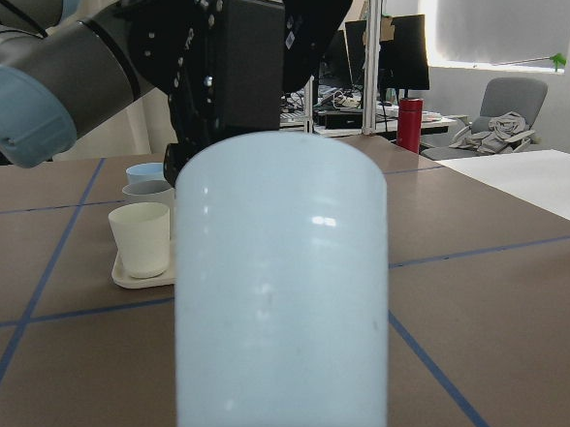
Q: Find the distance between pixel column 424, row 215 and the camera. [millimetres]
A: 767 mm.
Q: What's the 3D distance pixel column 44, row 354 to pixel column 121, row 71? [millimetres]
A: 303 mm.
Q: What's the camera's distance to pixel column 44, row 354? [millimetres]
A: 446 mm.
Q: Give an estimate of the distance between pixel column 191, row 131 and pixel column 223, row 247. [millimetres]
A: 119 mm.
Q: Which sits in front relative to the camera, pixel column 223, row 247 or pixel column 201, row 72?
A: Pixel column 223, row 247.
